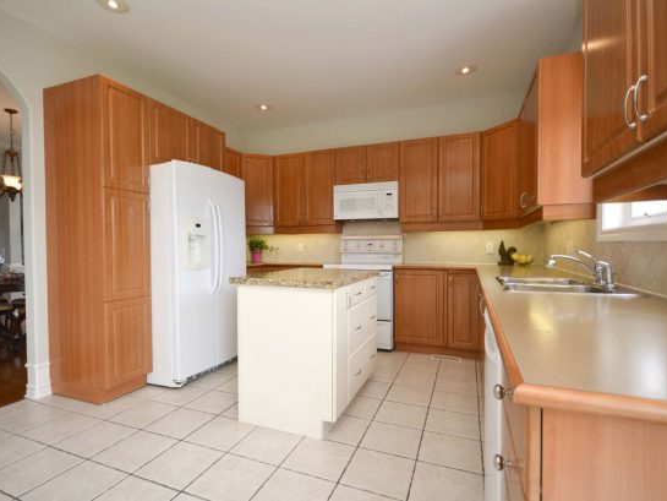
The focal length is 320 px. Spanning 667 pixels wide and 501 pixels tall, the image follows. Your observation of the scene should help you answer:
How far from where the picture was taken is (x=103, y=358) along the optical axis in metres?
2.29

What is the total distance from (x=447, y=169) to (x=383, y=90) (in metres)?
1.12

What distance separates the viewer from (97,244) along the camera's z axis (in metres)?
2.29

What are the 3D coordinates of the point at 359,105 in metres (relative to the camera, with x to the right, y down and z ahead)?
(0.31, -1.77, 3.95)

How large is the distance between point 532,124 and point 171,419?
3.05 metres

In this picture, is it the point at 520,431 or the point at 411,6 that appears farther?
the point at 411,6

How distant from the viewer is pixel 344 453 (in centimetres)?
178

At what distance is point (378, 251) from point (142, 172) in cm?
263

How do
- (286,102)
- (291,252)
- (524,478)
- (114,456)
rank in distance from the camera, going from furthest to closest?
(291,252) > (286,102) > (114,456) > (524,478)

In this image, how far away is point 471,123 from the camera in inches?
150

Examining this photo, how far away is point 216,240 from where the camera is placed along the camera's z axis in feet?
9.48

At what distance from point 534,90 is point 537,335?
1.90m

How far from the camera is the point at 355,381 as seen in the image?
2238 mm

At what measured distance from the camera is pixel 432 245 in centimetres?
399

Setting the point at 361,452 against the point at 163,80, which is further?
the point at 163,80

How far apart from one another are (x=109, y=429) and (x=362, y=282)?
1875 mm

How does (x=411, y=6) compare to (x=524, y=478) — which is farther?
(x=411, y=6)

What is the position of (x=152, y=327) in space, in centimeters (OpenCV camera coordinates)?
(-149, 63, 263)

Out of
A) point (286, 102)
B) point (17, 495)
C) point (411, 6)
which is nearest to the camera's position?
point (17, 495)

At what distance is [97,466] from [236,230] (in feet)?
6.78

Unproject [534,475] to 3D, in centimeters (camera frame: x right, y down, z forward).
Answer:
(33, 38, 54)

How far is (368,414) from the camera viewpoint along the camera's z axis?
86.4 inches

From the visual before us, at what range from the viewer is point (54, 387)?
8.13 feet
